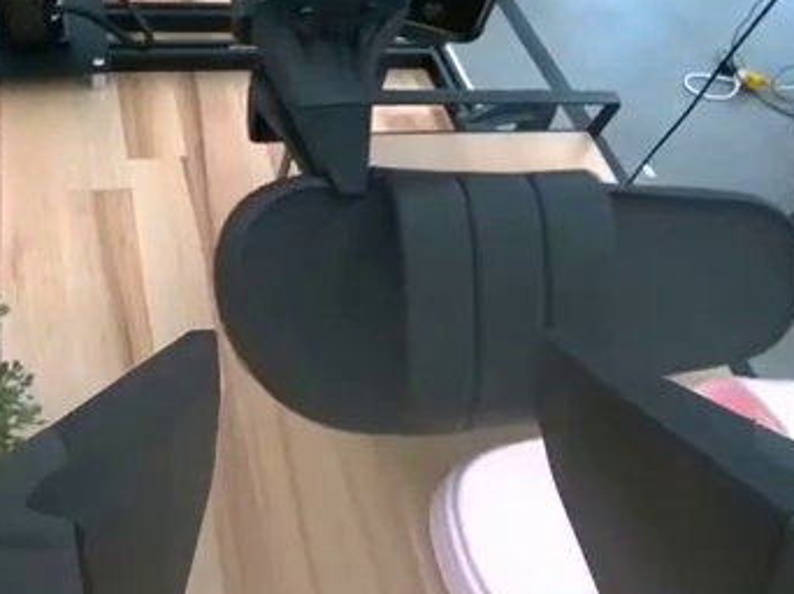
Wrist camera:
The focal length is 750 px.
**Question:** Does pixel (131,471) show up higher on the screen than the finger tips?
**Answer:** No

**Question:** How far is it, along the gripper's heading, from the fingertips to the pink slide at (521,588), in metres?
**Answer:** About 0.124 m

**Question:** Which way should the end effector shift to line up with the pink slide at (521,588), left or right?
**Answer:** Right

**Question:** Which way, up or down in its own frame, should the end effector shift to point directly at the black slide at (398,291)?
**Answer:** Down

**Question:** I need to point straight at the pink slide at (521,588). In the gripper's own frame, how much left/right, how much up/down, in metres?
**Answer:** Right: 0.069 m; down: 0.176 m

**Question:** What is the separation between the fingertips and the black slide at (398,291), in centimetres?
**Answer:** About 16.3 cm

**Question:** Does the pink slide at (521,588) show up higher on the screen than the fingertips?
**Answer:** No

